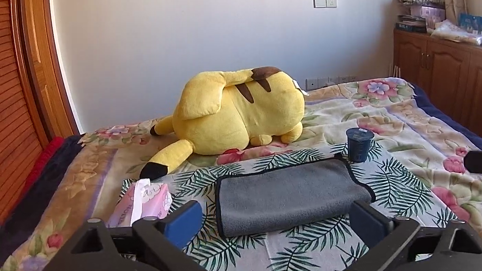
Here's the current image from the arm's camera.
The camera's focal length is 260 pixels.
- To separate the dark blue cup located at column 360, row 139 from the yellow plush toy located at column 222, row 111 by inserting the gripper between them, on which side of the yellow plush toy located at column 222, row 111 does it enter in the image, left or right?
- Right
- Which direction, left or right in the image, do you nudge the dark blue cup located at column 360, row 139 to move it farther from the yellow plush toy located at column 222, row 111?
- Right
